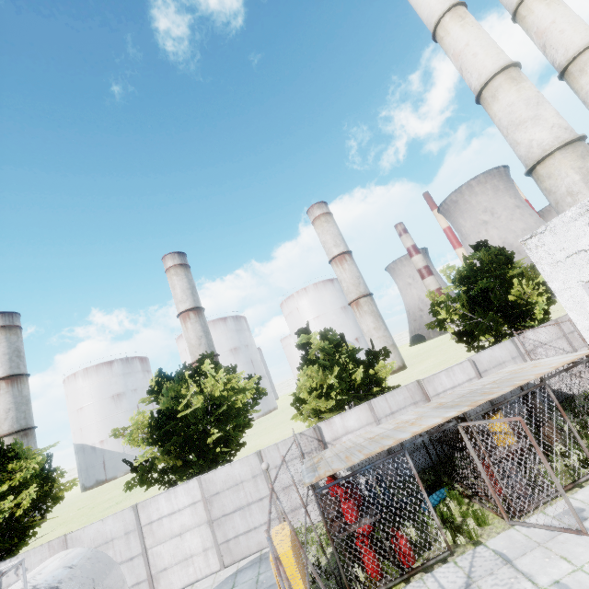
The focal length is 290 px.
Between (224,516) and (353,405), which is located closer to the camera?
(224,516)

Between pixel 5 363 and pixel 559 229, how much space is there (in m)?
84.8

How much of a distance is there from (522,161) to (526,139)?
133 centimetres

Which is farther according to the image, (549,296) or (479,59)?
(479,59)

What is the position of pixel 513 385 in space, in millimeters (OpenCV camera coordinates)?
(7202, 2987, 9703)

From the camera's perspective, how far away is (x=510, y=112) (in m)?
17.9

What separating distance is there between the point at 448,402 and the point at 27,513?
2122 cm

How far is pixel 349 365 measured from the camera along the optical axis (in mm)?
17156

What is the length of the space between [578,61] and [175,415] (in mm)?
34228

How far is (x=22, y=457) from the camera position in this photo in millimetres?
15438

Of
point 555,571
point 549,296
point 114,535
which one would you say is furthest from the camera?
point 549,296

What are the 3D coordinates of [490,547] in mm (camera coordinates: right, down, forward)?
(5338, 6896, 8039)

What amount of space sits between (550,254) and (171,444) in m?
20.1

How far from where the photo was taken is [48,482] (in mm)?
15617

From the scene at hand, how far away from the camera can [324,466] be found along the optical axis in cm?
967

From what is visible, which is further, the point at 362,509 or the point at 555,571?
the point at 362,509

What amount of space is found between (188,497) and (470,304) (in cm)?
1990

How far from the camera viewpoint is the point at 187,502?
13.2 metres

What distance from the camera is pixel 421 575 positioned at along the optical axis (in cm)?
803

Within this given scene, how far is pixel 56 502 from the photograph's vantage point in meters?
15.4

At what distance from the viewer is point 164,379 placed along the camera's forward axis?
1800 centimetres

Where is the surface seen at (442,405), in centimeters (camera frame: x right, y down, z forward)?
(569, 427, 1135)

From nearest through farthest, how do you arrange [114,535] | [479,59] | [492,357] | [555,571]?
[555,571] → [114,535] → [492,357] → [479,59]
